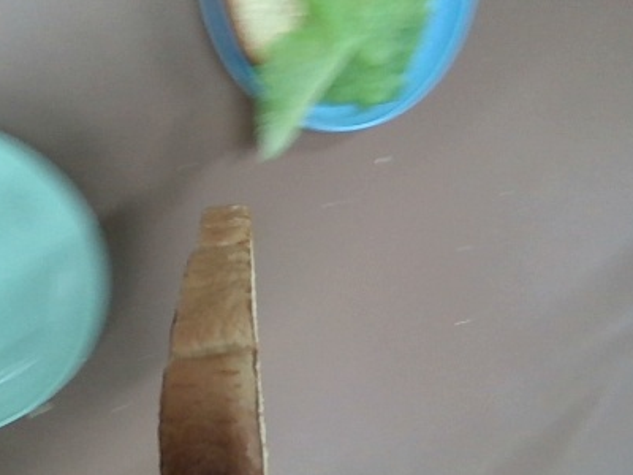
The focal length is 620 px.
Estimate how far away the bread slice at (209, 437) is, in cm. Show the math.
True span ≈ 1.9 cm
Endpoints: (160, 441), (263, 434)
Span in pixels = sqrt((263 - 160)^2 + (441 - 434)^2) = 103 px
Distance = focal length * true span / span in pixels = 620 * 1.9 / 103 = 11.4 cm
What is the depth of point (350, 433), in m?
0.573
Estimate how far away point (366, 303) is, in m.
0.524
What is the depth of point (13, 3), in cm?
33.7
